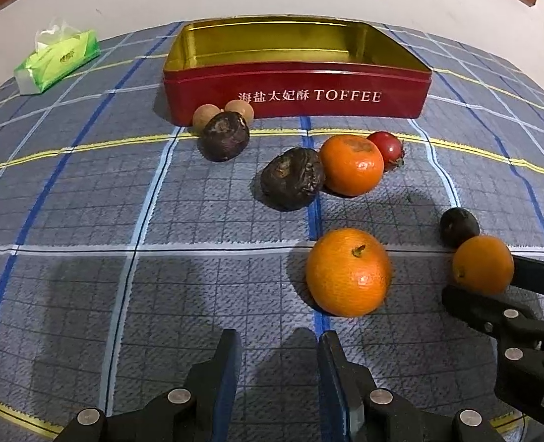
(1) Is it the spot at 209,41 or the spot at 481,433 that's farther from the camera?
A. the spot at 481,433
B. the spot at 209,41
Solution: B
(2) How far is the spot at 209,41 away from the spot at 320,401?
A. 39 cm
B. 18 cm
Solution: A
(3) For this image, determine the depth of the spot at 174,228.
A. 17 cm
B. 10 cm
Solution: A
(4) From the camera's point of view, is the spot at 418,428 or the spot at 320,401 farther away?
A. the spot at 320,401
B. the spot at 418,428
Solution: A
(5) What is the depth value of the spot at 453,401?
A. 6 cm
B. 11 cm
Solution: B
(6) How far away does the spot at 169,92 sit from the point where this was shot?
A. 15 cm
B. 33 cm
C. 50 cm
D. 22 cm
Solution: D
